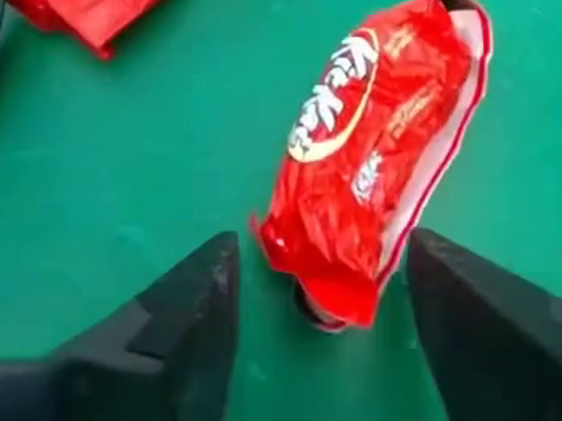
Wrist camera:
Question: Give the straight-line distance between the red candy packet at (376,134) and the tool tip. Roughly is fine.
Answer: Roughly 3 cm.

